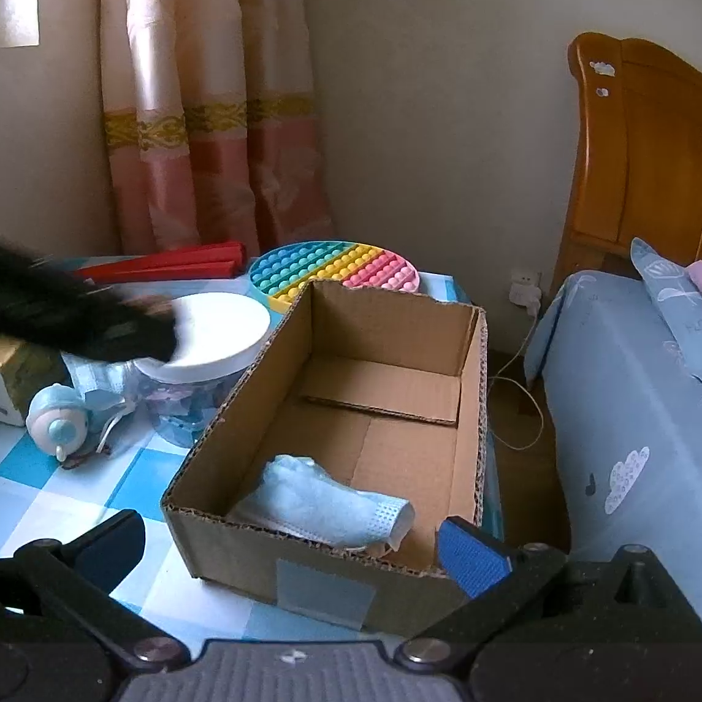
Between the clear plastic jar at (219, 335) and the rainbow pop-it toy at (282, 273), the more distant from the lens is the rainbow pop-it toy.
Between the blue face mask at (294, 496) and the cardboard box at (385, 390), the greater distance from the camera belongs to the cardboard box.
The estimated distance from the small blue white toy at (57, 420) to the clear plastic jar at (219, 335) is 4.7 in.
